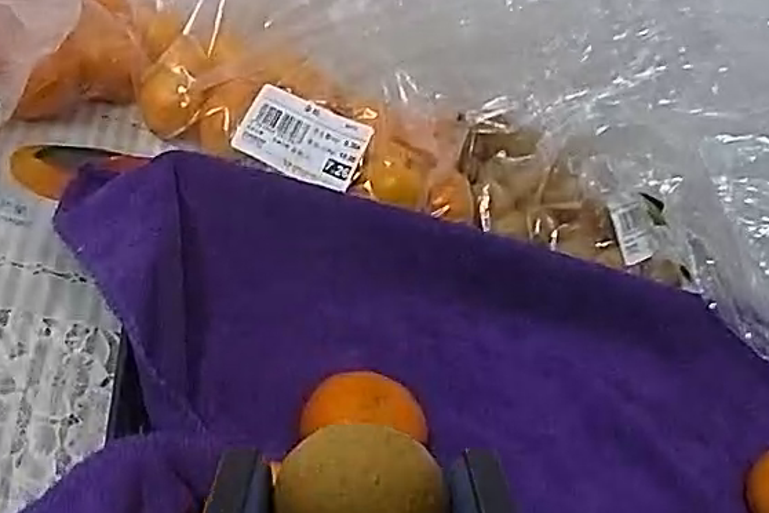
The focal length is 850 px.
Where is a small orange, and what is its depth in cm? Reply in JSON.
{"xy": [352, 397], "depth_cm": 25.8}
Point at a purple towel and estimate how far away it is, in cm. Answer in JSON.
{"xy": [627, 410], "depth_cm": 34.7}
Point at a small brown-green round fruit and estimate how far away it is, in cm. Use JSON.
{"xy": [359, 504], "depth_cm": 11.0}
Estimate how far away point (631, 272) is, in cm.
41.1
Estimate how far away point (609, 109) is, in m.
0.426
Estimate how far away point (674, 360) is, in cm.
38.7
